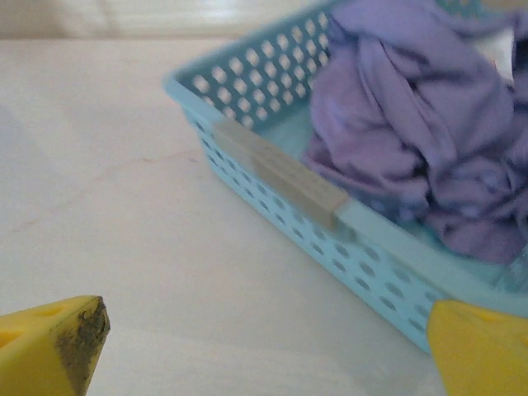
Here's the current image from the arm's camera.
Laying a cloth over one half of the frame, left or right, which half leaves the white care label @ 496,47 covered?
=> Right.
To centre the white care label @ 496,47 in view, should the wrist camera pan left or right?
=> Right.
